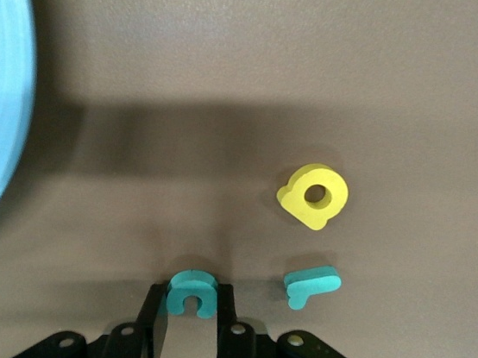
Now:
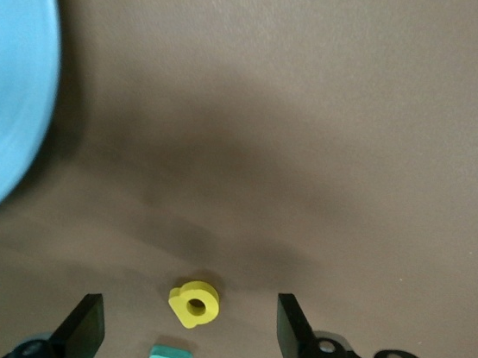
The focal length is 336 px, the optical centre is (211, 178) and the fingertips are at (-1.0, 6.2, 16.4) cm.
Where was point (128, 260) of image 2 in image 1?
[213, 186]
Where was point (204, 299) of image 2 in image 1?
[324, 180]
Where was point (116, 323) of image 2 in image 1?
[233, 270]
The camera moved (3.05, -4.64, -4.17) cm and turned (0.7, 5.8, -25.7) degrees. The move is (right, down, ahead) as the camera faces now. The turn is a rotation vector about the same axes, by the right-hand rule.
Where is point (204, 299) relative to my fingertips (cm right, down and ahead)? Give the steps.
In image 1: (324, 180)
Lens distortion: small
Without the rotation = (324, 180) rotated by (-0.7, -5.8, 25.7) degrees = (276, 224)
Shift in y = 224 - 299 = -75 px
Pixels from centre = 224 - 178 = 46 px
Depth = (focal length * move down - pixels from centre * move ahead) / shift = (336 * (-4.64) - 46 * (-4.17)) / (-75) = (-1559.04 - (-191.82)) / (-75) = -1367.22 / (-75) = 18.2 cm
Right of the camera = (x - centre x) * depth / focal length = (204 - 211) * 18.2 / 336 = -0.4 cm
Down from the camera = (y - centre y) * depth / focal length = (299 - 178) * 18.2 / 336 = 6.6 cm
From the fingertips = (right, down, depth) - fingertips = (-0.4, 6.6, 18.2) - (-1.0, 6.2, 16.4) = (0.6, 0.4, 1.8) cm
Between the fingers? no
